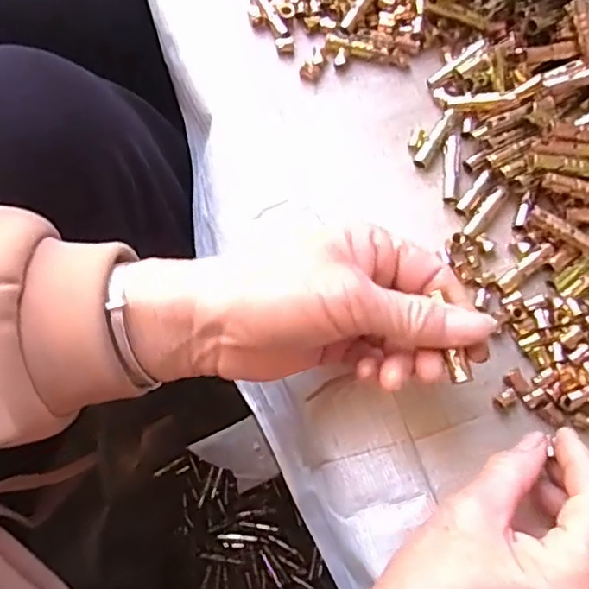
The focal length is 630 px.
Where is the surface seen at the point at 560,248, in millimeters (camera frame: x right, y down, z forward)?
(143, -25, 339)

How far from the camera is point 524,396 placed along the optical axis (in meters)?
0.32

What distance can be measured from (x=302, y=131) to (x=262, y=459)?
0.638 ft

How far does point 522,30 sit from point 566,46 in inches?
1.07

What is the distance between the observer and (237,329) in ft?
0.87

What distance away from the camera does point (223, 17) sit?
1.274ft

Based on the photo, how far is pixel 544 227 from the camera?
1.117ft

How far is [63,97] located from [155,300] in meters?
0.14

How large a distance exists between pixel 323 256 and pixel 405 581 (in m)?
0.14

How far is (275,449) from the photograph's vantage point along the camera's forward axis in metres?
0.38

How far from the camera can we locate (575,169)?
34.0cm

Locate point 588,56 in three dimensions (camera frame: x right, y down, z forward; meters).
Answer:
(0.166, -0.134, 0.355)

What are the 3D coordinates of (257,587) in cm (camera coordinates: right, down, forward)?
(-3.5, 28.0, 60.1)

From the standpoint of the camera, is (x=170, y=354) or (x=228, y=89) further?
(x=228, y=89)

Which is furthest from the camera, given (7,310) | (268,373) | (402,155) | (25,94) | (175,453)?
(175,453)

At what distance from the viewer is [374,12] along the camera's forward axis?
1.263 feet

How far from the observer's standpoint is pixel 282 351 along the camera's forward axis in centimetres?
27.6

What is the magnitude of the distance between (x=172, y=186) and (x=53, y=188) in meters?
0.07

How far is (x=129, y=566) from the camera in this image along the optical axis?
554 millimetres

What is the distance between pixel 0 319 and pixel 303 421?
16.0 centimetres

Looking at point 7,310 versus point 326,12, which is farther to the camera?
point 326,12

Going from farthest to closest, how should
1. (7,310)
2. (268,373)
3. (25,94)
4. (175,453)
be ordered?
(175,453) > (25,94) > (268,373) > (7,310)
